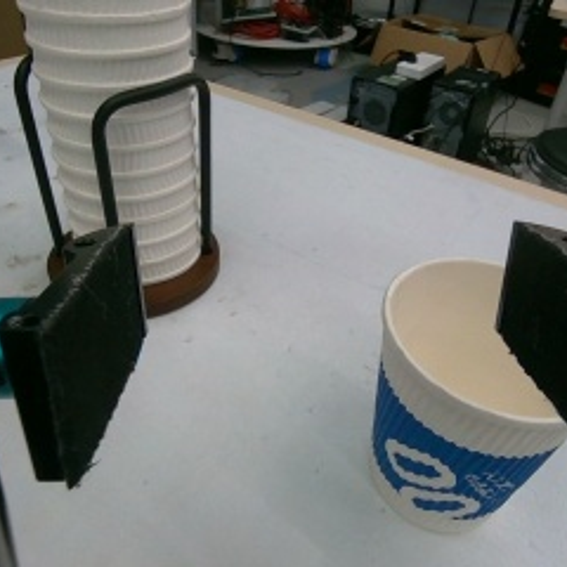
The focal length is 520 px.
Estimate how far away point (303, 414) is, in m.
0.25
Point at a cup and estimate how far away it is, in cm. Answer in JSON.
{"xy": [471, 431], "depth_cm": 15.8}
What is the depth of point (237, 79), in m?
2.67
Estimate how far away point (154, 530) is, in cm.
20.4
